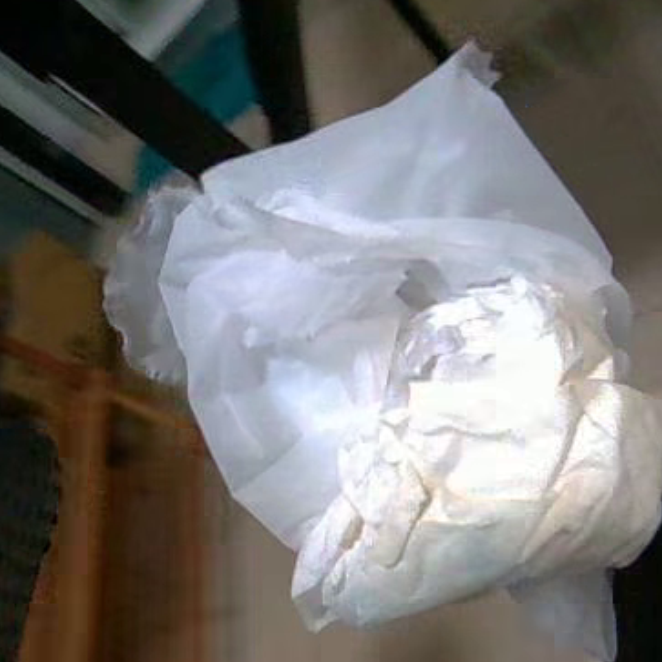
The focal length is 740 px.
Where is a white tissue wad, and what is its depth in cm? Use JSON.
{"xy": [382, 299], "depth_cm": 8.7}
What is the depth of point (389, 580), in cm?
7.1
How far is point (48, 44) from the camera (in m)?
0.343
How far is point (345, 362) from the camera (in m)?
0.086
